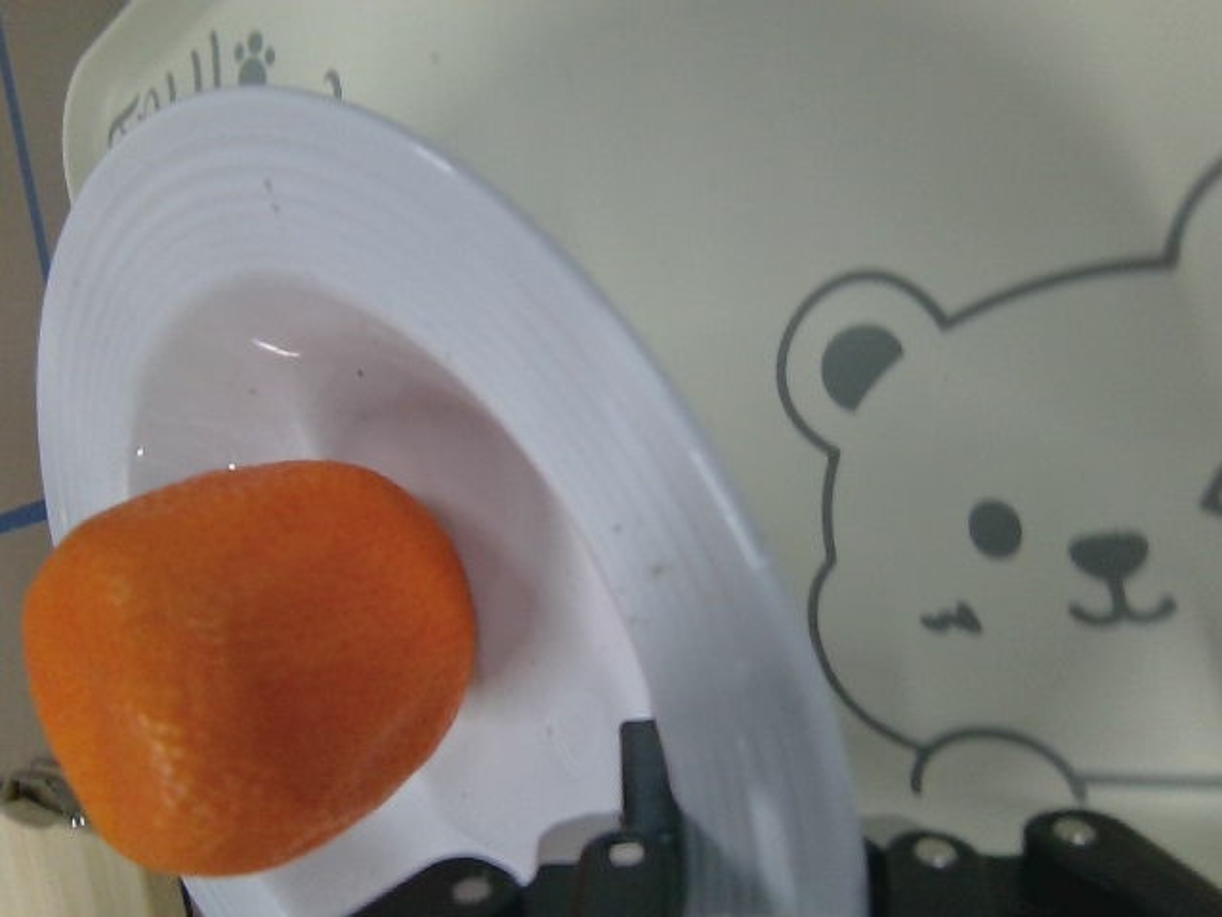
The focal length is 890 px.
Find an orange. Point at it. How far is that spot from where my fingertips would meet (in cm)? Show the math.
Where the fingertips would meet: at (680, 778), depth ≈ 16.0 cm
Orange: at (252, 635), depth ≈ 13.4 cm
Ahead = object depth - fingertip depth = 13.4 - 16.0 = -2.6 cm
Right of the fingertips ≈ -6.6 cm
Down from the fingertips ≈ -3.1 cm
Total distance = √(ahead² + right² + down²) = √((-2.6)² + (-6.6)² + (-3.1)²) = 7.7 cm
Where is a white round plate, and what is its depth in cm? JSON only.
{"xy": [287, 281], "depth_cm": 14.6}
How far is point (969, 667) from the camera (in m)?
0.166
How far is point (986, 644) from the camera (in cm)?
16.4
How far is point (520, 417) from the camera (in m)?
0.120
